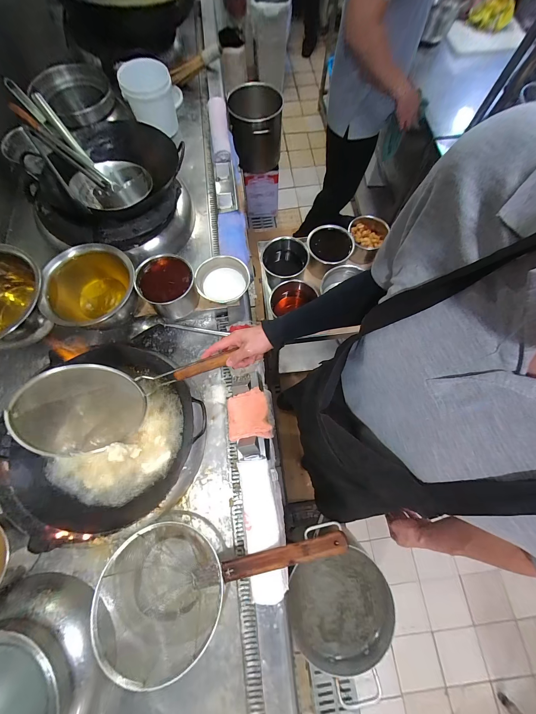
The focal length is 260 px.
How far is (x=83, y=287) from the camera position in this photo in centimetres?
78.6

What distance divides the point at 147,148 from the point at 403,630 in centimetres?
239.0

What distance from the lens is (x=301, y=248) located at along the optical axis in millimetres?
881

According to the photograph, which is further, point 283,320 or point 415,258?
point 283,320

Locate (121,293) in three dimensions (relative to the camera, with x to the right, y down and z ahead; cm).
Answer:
(-47.9, -20.7, 84.1)

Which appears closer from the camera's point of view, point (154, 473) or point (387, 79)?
point (154, 473)

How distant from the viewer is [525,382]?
18.2 cm

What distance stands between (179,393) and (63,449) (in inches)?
10.90

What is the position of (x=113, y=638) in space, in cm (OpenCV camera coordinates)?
(-36.2, 66.2, 60.6)

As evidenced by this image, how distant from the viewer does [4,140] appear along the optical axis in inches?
37.50

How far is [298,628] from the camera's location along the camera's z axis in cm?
76.1

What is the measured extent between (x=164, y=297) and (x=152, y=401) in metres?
0.30

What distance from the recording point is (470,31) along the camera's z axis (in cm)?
106.8

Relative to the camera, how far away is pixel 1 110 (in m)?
0.93

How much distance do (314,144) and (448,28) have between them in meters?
1.21

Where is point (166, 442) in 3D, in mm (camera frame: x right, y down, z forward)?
(-265, 224, 675)

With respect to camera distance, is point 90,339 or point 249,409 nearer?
point 249,409

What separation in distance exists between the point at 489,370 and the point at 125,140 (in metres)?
1.36

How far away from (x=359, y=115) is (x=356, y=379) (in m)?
1.15

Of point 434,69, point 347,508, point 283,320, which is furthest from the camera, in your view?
point 434,69

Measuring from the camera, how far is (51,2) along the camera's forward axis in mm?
1422

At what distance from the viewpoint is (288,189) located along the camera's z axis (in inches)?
76.32

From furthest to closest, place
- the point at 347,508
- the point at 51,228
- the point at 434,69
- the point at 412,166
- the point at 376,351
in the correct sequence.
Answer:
1. the point at 412,166
2. the point at 434,69
3. the point at 51,228
4. the point at 347,508
5. the point at 376,351
